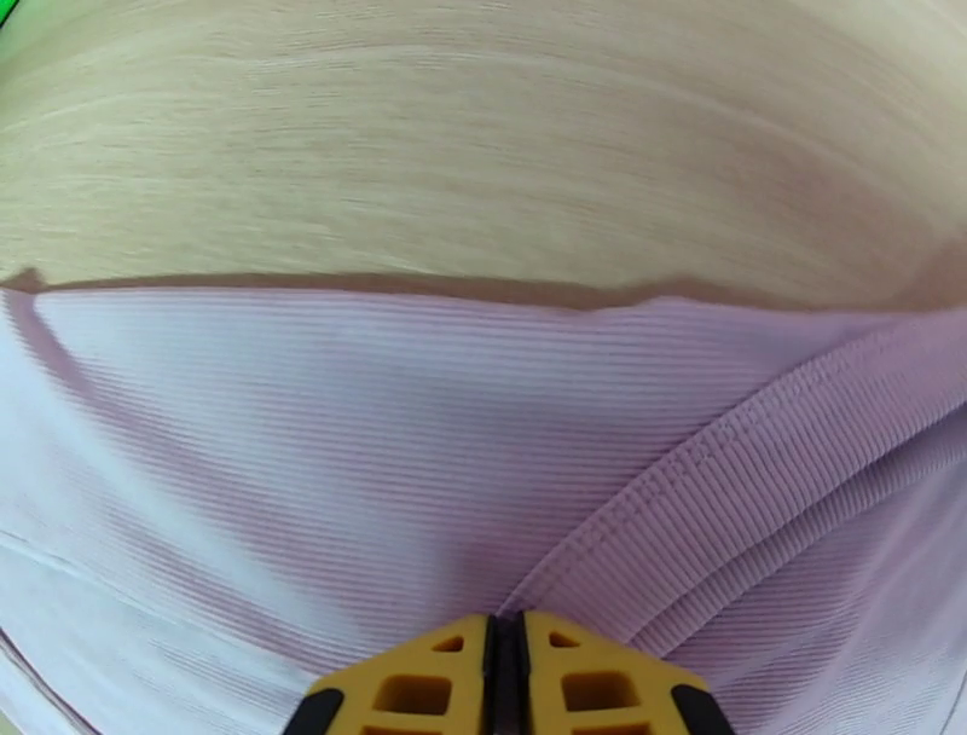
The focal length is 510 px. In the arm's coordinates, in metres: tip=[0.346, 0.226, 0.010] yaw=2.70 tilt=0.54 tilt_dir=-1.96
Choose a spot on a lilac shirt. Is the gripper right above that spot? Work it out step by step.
Lilac shirt: pixel (363, 459)
Spot straight below the gripper: (510, 630)
Gap right in the image ≈ -0.027 m
Gap up in the image ≈ 0.035 m
Image right, in the arm's axes = (cos(yaw), sin(yaw)) = (cos(2.70), sin(2.70)) = (-0.904, 0.427)
Image up, in the arm's axes = (-sin(yaw), cos(yaw)) = (-0.427, -0.904)
Move = gap right * image right + gap up * image up = -0.027 * (-0.904, 0.427) + 0.035 * (-0.427, -0.904) = (0.009, -0.043) m
Goal = tip + move = (0.346, 0.226) + (0.009, -0.043) = (0.355, 0.183) m
Length of the move = sqrt(0.009^2 + (-0.043)^2) = 0.044 m
Lined up (within 0.02 m)? 0.044 >= 0.02, so no
